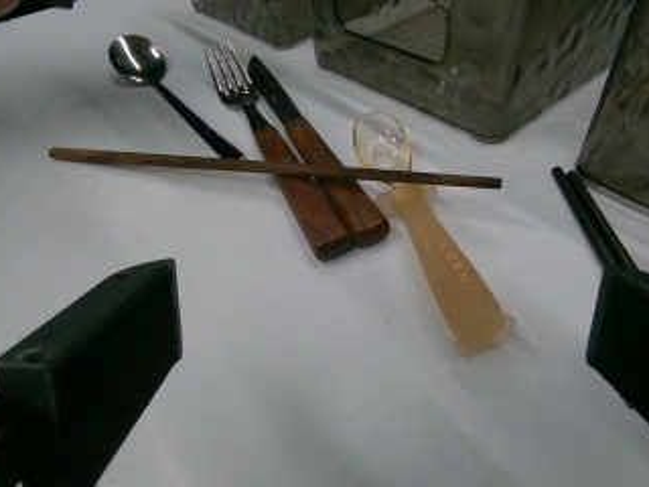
How far away from the viewer does the point at x=426, y=191 sit in centimeters?
18.9 centimeters
Order the point at x=80, y=453 and the point at x=41, y=187 by distance to the camera: which is closest?
The point at x=80, y=453
At what distance from the camera does the point at x=149, y=82 appear in centimeters?
31.7 centimeters
quick q: the point at x=274, y=59 farther from cam than the point at x=467, y=339? (yes/no)
Yes
In three-dimensional space, how far apart are the point at x=80, y=453 and the point at x=195, y=425 in centimeters?
8.9 centimeters
So how far is the point at x=274, y=59 from the point at x=41, y=187 in centimeters?
17.4 centimeters
how far away is the point at x=195, y=425 from the camera in this shot
Use centimeters.
14.3 centimeters
The point at x=149, y=82 to the point at x=467, y=339, how far in centimeters?
28.6 centimeters
